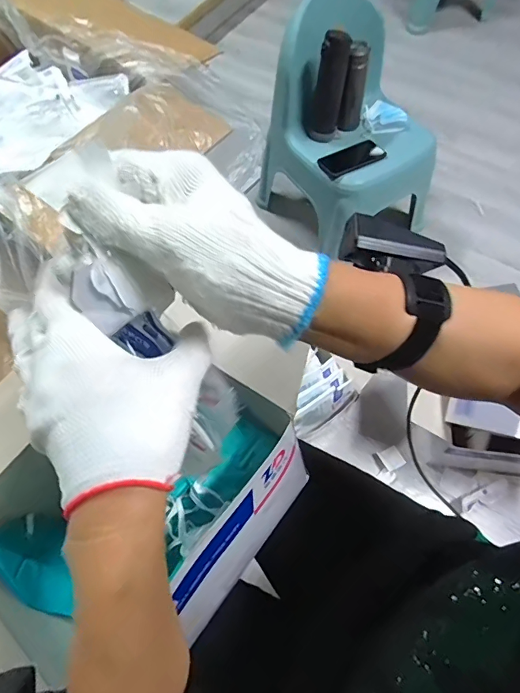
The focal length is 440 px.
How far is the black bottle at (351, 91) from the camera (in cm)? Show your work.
Endpoints: (362, 41), (347, 131)
Actual size: about 23.0 cm
Apparent size = sqrt((362 - 347)^2 + (131 - 41)^2) = 91 px
Depth = focal length * actual size / apparent size = 440 * 23.0 / 91 = 111.2 cm
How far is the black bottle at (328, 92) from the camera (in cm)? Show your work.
Endpoints: (340, 29), (318, 141)
Actual size: about 27.9 cm
Apparent size = sqrt((340 - 318)^2 + (141 - 29)^2) = 114 px
Depth = focal length * actual size / apparent size = 440 * 27.9 / 114 = 107.7 cm
